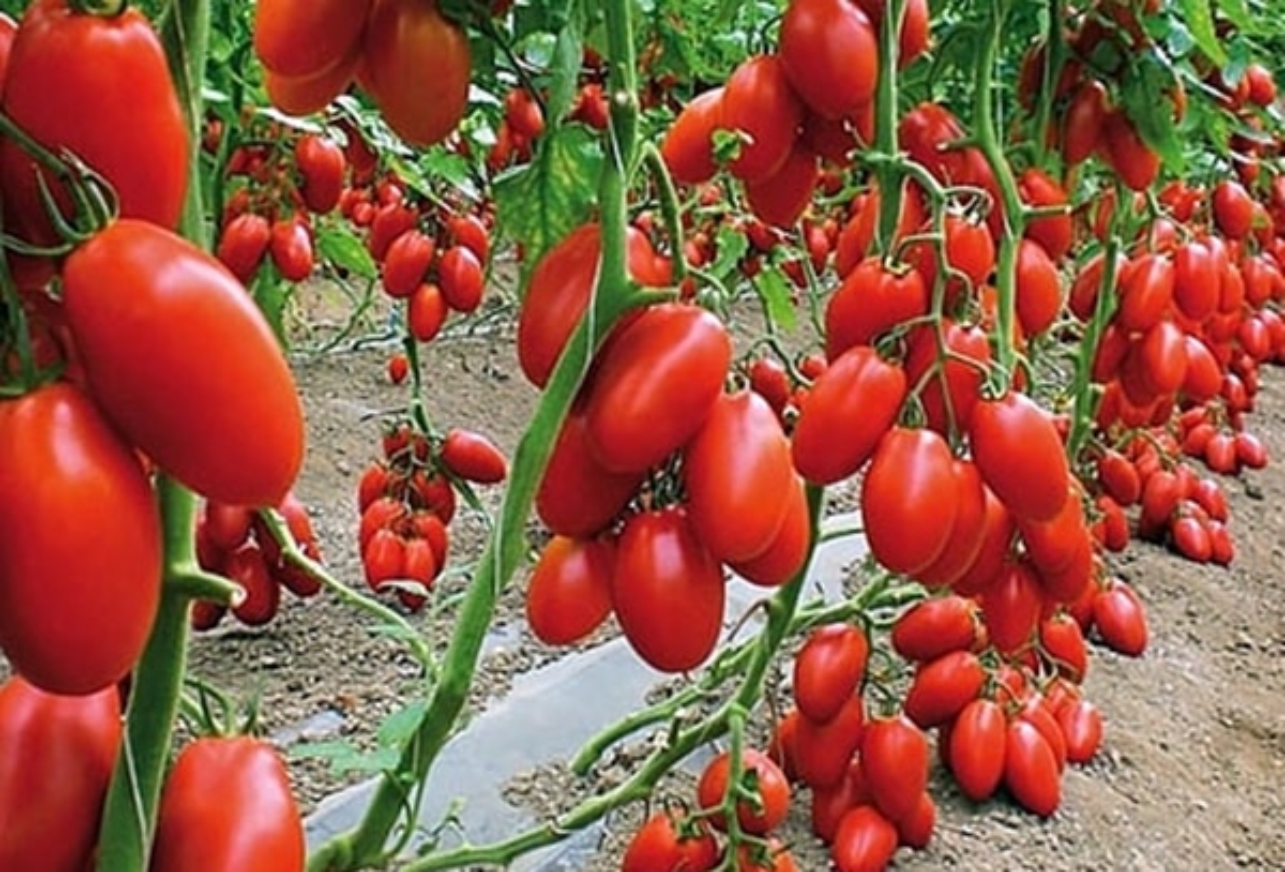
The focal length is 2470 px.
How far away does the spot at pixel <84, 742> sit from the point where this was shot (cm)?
75 cm.
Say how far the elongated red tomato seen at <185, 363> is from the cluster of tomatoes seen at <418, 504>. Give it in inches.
55 in.
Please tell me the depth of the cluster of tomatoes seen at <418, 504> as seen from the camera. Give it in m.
2.03 m.
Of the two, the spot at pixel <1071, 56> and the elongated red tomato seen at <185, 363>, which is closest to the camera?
The elongated red tomato seen at <185, 363>.
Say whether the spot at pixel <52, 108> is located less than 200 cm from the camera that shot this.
Yes.
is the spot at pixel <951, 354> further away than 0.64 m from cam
Yes.
